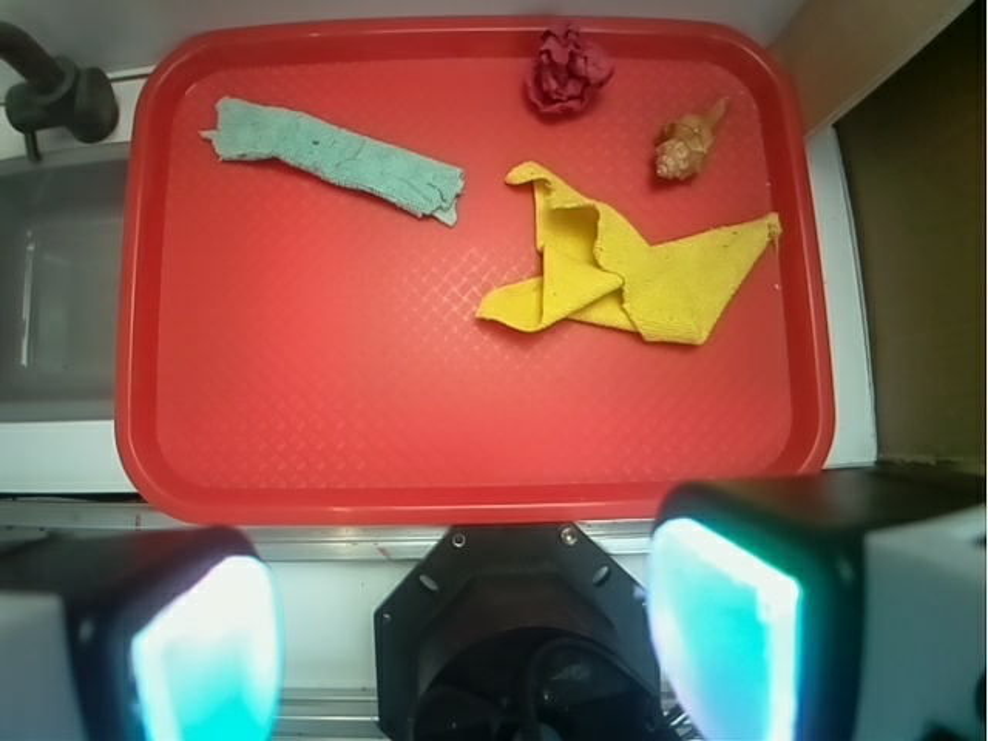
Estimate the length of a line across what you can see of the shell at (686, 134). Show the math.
True size ≈ 2.8 cm
Edge pixels: (666, 127), (710, 144)
Size in pixels = √((710 − 666)² + (144 − 127)²) = 47 px
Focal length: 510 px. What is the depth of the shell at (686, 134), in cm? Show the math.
Distance from the camera = focal length × true size ÷ size in pixels = 510 × 2.8 ÷ 47 = 30.4 cm
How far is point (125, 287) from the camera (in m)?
0.29
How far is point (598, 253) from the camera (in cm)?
27.5
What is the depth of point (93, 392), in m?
0.29
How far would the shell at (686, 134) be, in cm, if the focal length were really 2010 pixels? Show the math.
Distance from the camera = focal length × true size ÷ size in pixels = 2010 × 2.8 ÷ 47 = 119.7 cm
